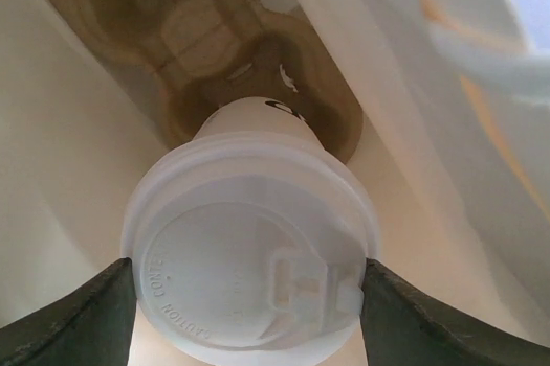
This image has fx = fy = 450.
(1) teleop here, will the white plastic lid at pixel (x=249, y=234) fit between the pads at 0.059 m open? Answer yes or no.
Solution: no
(2) Compute the depth of the white plastic lid at pixel (x=249, y=234) in camera coordinates.
Solution: 0.139 m
